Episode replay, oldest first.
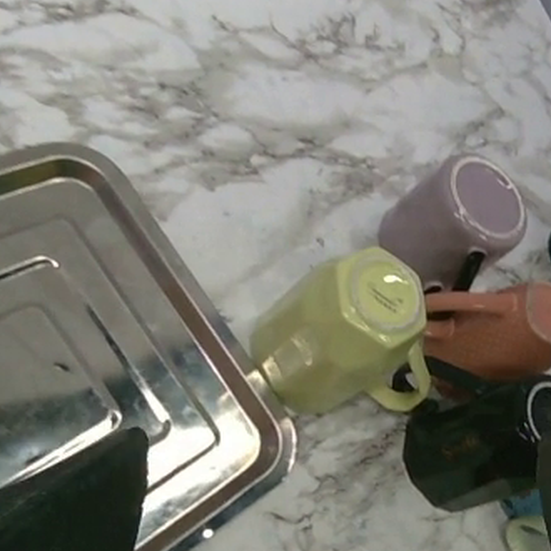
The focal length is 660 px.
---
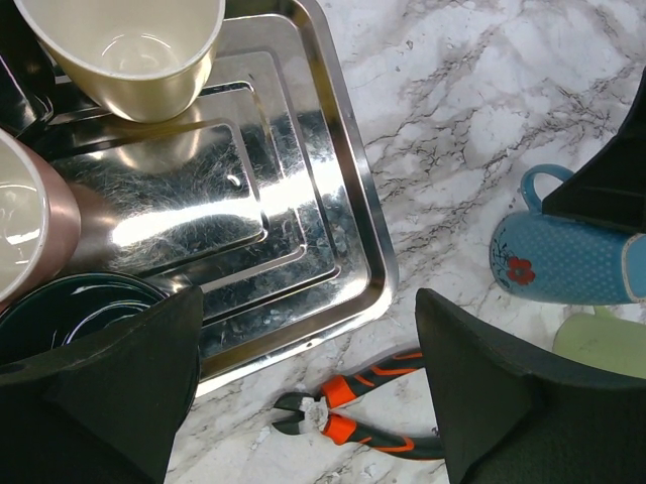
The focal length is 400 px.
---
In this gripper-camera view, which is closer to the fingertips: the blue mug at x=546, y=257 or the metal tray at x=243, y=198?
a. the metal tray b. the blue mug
a. the metal tray
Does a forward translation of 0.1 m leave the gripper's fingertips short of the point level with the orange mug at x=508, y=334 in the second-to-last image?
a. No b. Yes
b. Yes
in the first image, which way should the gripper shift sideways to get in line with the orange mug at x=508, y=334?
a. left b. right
b. right
